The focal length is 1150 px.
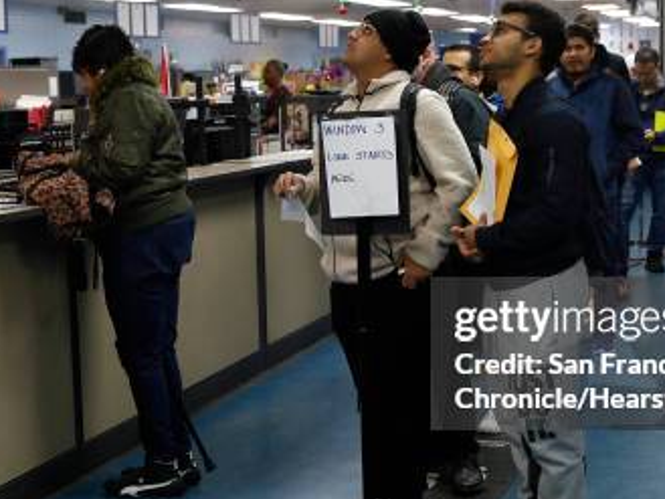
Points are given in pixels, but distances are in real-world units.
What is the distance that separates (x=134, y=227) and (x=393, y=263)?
1.04 meters

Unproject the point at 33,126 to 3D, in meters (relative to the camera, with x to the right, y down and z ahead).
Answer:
(-1.81, -0.75, 6.93)

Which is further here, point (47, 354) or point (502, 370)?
point (47, 354)

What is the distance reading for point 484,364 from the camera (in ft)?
10.6

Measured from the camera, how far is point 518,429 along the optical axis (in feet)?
10.3

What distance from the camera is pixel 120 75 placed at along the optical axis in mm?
3760

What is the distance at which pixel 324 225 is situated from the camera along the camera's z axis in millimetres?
2976

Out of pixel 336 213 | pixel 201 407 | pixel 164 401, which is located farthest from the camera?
pixel 201 407

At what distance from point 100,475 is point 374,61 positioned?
1957 millimetres

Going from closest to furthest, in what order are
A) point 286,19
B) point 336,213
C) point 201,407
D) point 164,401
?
point 336,213
point 164,401
point 201,407
point 286,19

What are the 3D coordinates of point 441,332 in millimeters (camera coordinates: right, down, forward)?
(310, 235, 3283)

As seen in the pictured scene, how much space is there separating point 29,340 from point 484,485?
63.9 inches

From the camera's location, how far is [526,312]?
3.06 meters

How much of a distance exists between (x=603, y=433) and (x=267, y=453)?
1.34 m

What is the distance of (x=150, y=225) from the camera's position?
3821 mm

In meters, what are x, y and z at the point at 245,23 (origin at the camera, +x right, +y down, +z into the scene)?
(-1.73, -4.51, 22.75)

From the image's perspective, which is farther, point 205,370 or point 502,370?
point 205,370

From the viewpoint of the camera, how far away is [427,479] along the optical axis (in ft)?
12.7

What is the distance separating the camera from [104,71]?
380cm

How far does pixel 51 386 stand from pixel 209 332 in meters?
1.15

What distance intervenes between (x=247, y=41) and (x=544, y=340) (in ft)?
67.5

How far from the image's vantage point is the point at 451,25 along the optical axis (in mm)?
29398

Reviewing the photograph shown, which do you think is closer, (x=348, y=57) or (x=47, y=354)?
(x=348, y=57)
